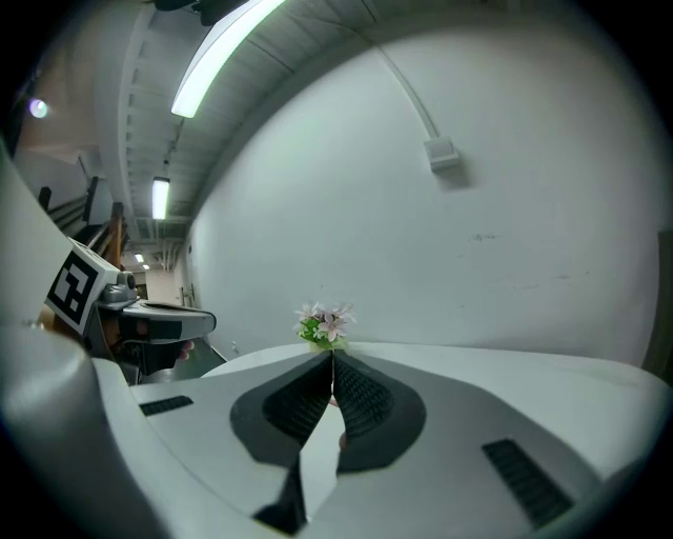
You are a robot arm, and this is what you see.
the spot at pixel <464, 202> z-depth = 13.9 in.
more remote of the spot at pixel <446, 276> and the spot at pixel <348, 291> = The spot at pixel <348, 291>.
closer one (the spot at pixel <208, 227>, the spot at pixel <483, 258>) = The spot at pixel <483, 258>.
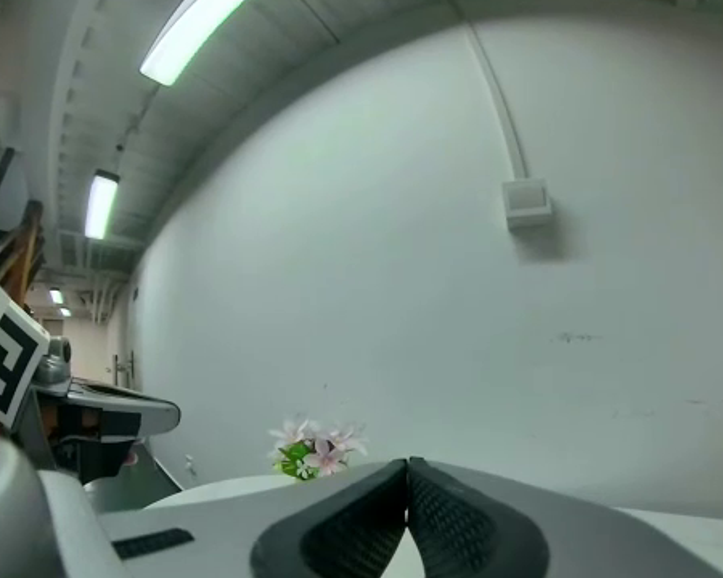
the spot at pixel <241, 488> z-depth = 16.8 in.
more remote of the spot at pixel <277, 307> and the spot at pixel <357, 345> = The spot at pixel <277, 307>.
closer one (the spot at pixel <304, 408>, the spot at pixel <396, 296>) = The spot at pixel <396, 296>.
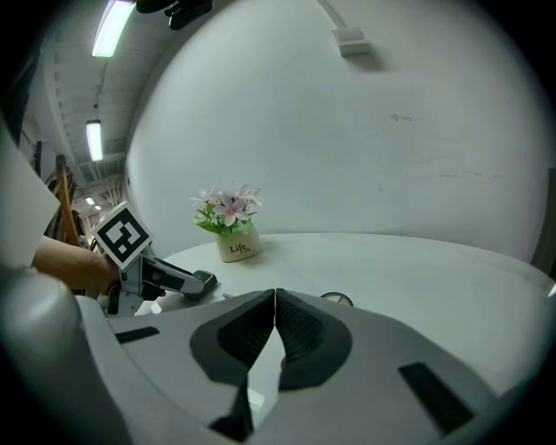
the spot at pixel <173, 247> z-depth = 44.2 in.
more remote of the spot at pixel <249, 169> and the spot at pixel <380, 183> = The spot at pixel <249, 169>.
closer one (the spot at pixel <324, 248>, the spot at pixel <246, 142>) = The spot at pixel <324, 248>.
